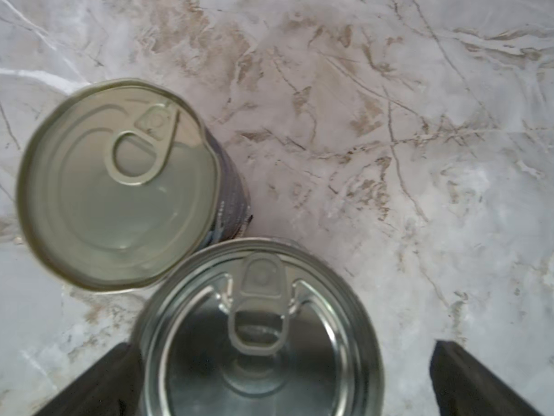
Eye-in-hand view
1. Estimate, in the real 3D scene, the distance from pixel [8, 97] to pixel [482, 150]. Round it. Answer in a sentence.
As the crow flies, pixel [8, 97] to pixel [482, 150] is 14 inches.
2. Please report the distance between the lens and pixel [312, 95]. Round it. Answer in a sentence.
Pixel [312, 95] has a depth from the camera of 9 inches.
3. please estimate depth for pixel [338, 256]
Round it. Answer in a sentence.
From where the picture was taken, pixel [338, 256] is about 9 inches away.
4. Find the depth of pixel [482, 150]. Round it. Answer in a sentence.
Along the camera's viewing axis, pixel [482, 150] is 9 inches out.
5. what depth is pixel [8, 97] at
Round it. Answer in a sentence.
In camera coordinates, pixel [8, 97] has a depth of 9 inches.
